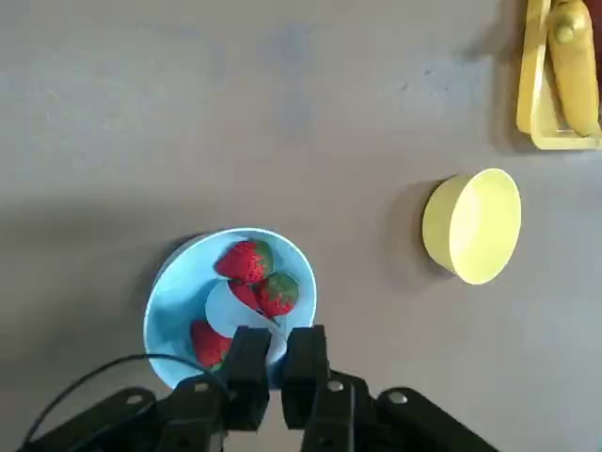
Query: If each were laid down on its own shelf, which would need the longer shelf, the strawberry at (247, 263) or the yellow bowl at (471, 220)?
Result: The yellow bowl.
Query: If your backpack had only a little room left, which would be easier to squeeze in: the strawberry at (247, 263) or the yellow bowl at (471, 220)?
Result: The strawberry.
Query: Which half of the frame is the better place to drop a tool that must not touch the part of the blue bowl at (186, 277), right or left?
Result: Right.
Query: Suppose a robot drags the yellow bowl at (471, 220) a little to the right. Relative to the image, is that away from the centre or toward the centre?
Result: Away from the centre.
